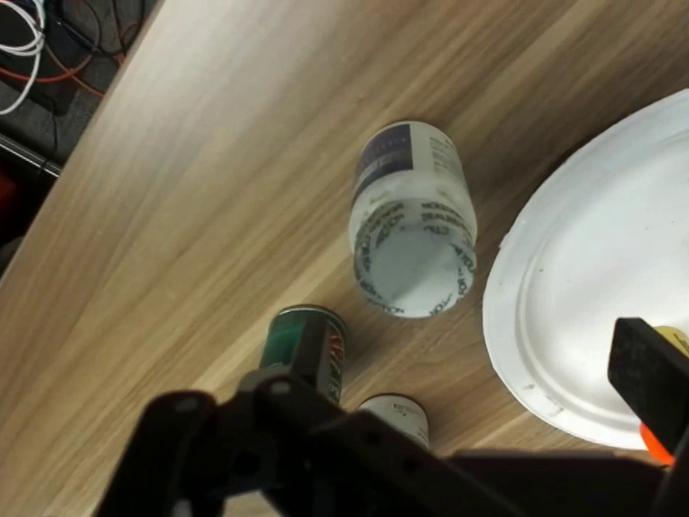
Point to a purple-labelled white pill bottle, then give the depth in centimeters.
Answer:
(415, 179), 17.5 centimeters

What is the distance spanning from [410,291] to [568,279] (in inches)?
5.04

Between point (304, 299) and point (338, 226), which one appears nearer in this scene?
point (338, 226)

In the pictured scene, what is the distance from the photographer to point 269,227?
263 mm

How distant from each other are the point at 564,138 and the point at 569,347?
0.121 metres

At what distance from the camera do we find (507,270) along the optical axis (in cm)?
24.1

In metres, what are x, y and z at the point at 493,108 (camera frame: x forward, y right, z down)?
(0.221, 0.063, -0.064)

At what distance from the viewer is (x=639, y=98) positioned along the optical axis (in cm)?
21.3

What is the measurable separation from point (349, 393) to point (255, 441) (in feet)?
0.703

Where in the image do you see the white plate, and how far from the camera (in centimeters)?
[601,230], 24.4 centimeters

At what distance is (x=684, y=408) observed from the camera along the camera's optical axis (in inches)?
4.74

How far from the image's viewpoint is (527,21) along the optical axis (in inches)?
7.96

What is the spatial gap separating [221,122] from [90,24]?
123.3 centimetres

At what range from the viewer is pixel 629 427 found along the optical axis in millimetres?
297

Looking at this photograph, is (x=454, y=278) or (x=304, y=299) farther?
(x=304, y=299)

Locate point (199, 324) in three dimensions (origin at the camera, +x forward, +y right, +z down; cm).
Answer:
(30.1, -8.1, 3.7)

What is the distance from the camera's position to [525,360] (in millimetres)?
273

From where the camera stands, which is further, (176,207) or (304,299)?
(304,299)

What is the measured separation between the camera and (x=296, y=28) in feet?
0.696
